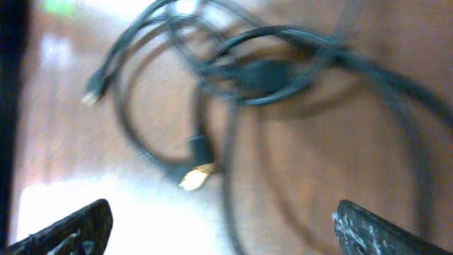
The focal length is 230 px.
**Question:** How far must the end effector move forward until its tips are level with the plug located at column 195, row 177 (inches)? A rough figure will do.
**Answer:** 3 inches

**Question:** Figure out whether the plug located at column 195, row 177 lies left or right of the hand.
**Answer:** left

